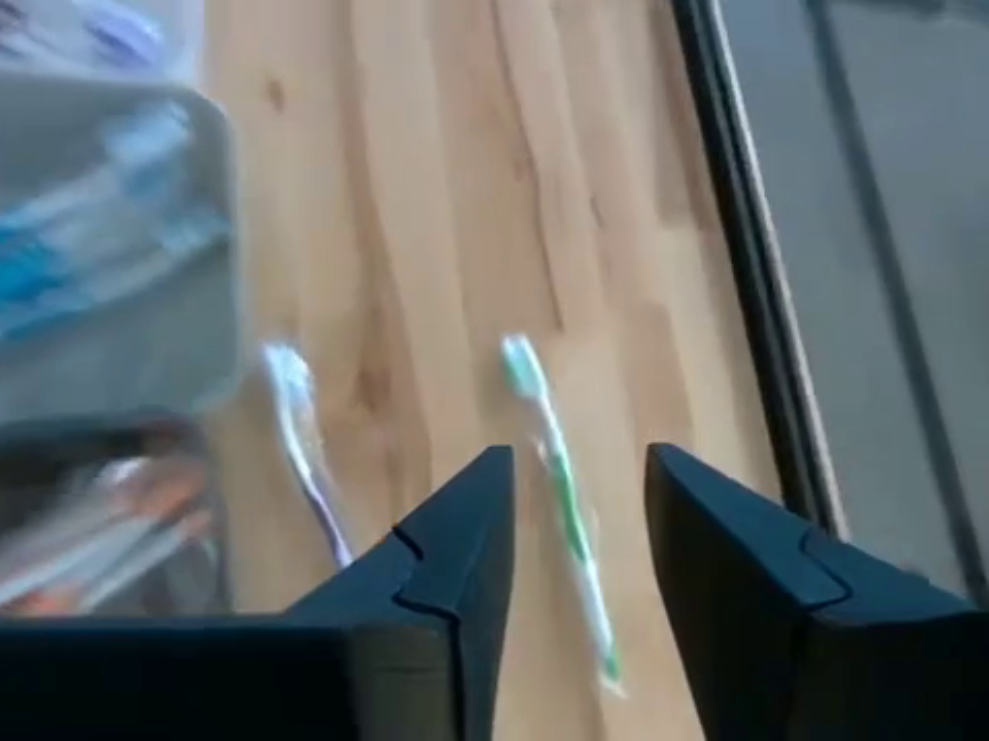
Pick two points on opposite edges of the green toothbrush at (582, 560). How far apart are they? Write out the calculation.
Actual size: about 19.9 cm
Edge pixels: (514, 335), (623, 692)
Apparent size = sqrt((623 - 514)^2 + (692 - 335)^2) = 373 px
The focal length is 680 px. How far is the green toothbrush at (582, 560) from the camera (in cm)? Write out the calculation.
Distance from the camera = focal length * actual size / apparent size = 680 * 19.9 / 373 = 36.3 cm
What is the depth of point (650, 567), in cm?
37.4
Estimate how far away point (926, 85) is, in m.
1.920
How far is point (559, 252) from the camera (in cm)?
40.6
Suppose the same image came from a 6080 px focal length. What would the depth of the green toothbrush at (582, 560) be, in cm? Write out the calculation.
Distance from the camera = focal length * actual size / apparent size = 6080 * 19.9 / 373 = 324.4 cm
